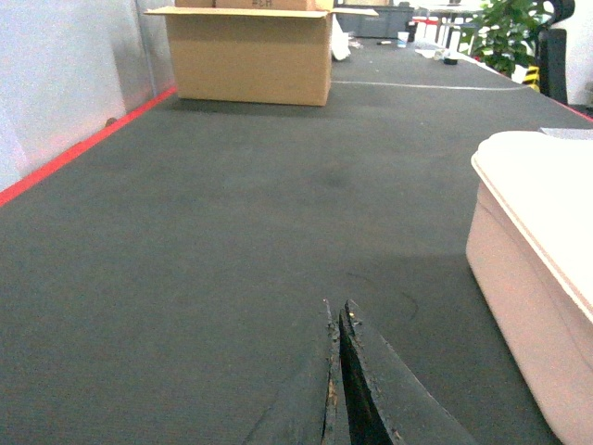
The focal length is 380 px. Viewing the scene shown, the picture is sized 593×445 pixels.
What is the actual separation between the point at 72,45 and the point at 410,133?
80.1 centimetres

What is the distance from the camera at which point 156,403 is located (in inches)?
12.77

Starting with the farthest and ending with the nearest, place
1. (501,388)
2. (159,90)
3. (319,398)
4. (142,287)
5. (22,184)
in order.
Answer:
(159,90), (22,184), (142,287), (501,388), (319,398)

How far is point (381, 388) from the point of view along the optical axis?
6.7cm

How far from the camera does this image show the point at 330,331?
0.290 ft

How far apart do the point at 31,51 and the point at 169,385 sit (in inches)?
28.63

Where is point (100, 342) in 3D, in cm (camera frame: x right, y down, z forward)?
(-20.6, 11.2, 37.7)

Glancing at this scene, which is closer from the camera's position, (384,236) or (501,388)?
(501,388)

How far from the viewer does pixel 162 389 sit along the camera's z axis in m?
0.336

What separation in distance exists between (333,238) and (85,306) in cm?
31.9

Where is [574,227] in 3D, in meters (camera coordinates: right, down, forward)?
(0.196, -0.003, 0.271)

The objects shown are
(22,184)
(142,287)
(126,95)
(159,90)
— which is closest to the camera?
(142,287)

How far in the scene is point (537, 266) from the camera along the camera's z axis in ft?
0.988

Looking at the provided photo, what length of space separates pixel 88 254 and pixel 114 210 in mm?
119

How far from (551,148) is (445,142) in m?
0.520

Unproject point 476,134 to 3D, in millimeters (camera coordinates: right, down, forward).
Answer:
(432, -244, 938)

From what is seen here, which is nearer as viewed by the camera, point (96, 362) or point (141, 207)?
point (96, 362)

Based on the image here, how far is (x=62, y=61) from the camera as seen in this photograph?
2.593ft

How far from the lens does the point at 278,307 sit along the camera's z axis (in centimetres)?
42.2

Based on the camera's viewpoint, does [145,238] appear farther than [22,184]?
No

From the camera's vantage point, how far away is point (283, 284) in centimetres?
45.4

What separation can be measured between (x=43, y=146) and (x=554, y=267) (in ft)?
2.885

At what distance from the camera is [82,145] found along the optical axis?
0.833m
